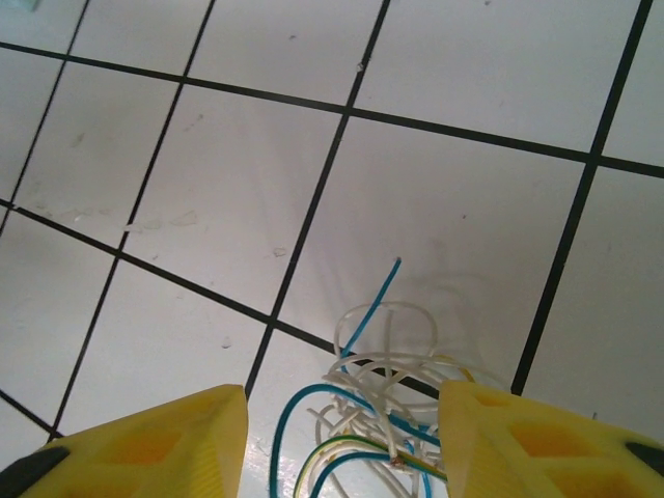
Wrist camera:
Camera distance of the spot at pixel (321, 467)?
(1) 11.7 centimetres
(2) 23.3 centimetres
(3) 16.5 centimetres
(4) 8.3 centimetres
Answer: (3) 16.5 centimetres
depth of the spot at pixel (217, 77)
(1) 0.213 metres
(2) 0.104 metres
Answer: (1) 0.213 metres
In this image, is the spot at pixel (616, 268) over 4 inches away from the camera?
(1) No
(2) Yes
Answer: (2) Yes
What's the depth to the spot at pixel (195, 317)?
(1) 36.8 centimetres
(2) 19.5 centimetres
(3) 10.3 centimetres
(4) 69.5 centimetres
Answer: (2) 19.5 centimetres
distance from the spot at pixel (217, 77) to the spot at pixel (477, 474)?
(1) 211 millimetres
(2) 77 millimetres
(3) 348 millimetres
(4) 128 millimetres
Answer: (1) 211 millimetres
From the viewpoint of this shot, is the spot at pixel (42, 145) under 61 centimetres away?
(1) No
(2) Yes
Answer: (2) Yes
